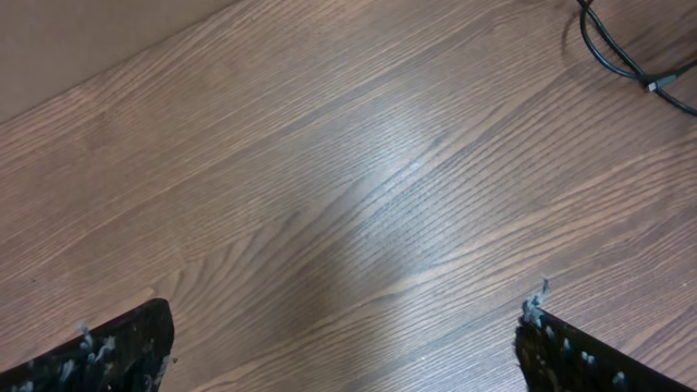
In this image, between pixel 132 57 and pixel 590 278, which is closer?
pixel 590 278

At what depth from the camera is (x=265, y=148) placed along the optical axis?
403 millimetres

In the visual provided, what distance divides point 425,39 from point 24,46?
1.354 feet

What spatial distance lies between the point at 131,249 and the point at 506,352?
0.430 metres

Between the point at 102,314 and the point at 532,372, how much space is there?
455 mm

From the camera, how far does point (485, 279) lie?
0.381 meters

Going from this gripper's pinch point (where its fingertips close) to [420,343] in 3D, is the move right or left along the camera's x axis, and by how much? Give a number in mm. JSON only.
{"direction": "right", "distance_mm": 78}

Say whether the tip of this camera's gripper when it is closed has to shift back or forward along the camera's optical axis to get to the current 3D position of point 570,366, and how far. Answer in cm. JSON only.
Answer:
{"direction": "back", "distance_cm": 2.1}

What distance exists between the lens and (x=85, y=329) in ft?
1.295

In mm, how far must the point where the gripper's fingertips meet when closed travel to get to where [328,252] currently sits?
297

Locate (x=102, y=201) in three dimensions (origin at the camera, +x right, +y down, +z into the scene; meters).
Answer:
(-0.285, 0.006, 0.406)

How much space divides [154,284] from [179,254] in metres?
0.044

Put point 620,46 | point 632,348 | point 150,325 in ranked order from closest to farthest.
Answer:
point 150,325 < point 632,348 < point 620,46

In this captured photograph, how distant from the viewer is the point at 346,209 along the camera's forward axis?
393mm

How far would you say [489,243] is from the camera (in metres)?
0.384

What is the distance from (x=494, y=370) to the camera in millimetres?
373

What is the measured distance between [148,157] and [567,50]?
49.5cm

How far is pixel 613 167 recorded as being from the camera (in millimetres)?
384

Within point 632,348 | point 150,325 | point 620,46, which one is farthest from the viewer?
point 620,46

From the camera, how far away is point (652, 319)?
0.371m

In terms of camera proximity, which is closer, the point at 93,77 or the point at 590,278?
the point at 590,278

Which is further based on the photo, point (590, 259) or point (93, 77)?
point (93, 77)

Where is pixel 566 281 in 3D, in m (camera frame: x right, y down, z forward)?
(0.233, 0.091, 0.377)

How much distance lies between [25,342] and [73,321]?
2.30 inches

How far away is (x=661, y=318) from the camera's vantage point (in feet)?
1.215

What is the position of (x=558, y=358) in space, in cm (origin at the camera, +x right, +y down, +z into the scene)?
(4.6, 3.6, 7.8)

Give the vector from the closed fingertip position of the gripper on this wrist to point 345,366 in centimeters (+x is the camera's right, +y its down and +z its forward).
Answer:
(-0.3, 14.9, 28.5)
